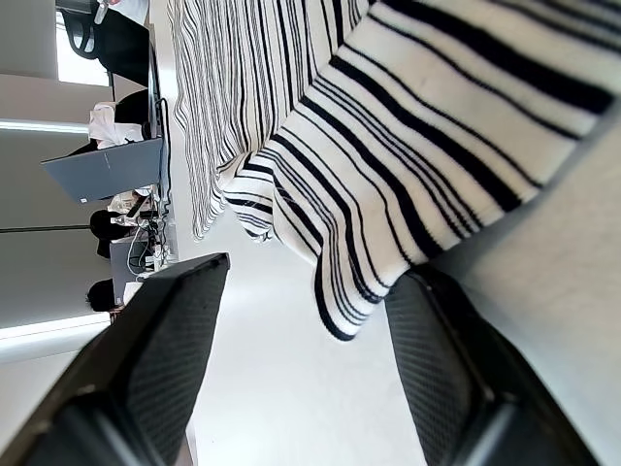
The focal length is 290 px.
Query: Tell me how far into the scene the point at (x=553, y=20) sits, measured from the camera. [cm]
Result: 6.1 cm
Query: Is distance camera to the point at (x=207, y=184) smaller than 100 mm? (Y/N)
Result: N
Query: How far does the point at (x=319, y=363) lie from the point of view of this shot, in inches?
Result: 5.6 in
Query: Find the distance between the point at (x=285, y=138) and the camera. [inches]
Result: 4.7 in
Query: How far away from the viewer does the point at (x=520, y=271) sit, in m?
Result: 0.070 m
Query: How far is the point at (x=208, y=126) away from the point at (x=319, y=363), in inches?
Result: 8.7 in
